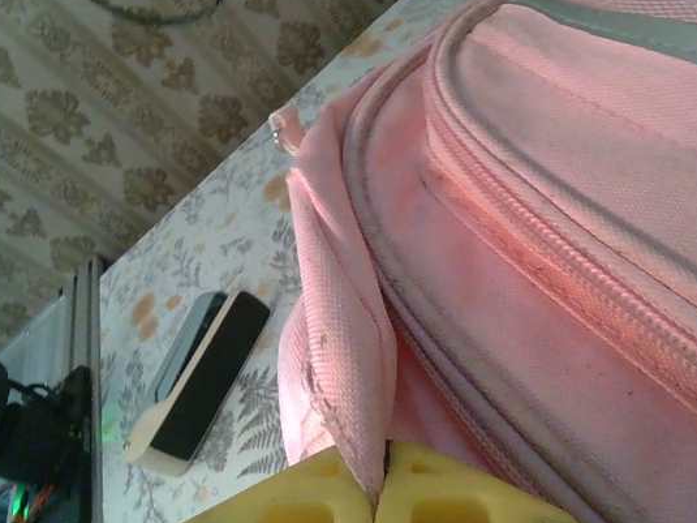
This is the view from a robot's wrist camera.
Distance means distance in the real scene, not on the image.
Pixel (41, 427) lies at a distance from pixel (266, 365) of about 224 millimetres.
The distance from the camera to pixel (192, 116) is 681 millimetres.
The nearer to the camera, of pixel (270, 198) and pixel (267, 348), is pixel (267, 348).
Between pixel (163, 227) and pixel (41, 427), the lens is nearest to pixel (41, 427).
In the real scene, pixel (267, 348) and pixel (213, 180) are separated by 308 millimetres, point to point.
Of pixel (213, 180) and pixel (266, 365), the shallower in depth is pixel (266, 365).
